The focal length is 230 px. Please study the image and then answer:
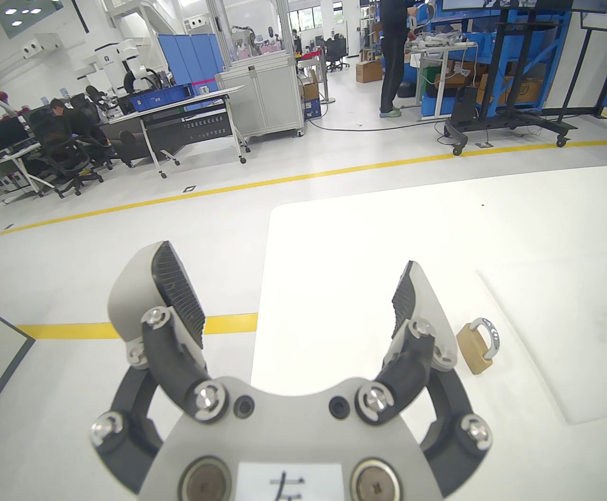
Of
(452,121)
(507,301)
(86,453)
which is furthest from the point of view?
(452,121)

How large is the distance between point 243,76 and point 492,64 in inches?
94.58

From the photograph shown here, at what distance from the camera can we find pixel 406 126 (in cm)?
254.6

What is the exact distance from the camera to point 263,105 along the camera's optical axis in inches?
105.31

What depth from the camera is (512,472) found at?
0.574 feet

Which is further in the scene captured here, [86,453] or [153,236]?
[153,236]

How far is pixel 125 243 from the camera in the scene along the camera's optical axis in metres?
1.855

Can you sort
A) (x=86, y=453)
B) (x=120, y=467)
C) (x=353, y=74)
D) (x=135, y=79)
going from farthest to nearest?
(x=353, y=74) → (x=135, y=79) → (x=86, y=453) → (x=120, y=467)

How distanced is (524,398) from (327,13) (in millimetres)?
7409

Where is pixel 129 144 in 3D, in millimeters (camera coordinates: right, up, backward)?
(-2232, 1437, -2936)

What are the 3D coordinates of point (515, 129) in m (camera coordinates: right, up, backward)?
(2.214, 1.223, -2.092)

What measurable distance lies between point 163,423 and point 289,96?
3.084 metres

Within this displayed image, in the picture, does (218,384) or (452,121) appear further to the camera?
(452,121)

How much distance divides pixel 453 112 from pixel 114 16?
5.659 metres

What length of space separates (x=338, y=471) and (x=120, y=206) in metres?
3.092

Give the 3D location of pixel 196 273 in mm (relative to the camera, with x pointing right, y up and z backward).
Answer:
(-633, -143, -1445)

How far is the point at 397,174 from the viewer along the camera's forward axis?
1864 millimetres

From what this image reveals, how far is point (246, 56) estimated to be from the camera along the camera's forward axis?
2.551 metres

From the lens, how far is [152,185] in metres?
2.614

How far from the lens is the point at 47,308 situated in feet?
4.850

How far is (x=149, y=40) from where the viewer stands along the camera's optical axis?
12.307 ft

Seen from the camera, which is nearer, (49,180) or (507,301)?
(507,301)

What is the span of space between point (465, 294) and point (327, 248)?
0.701 feet
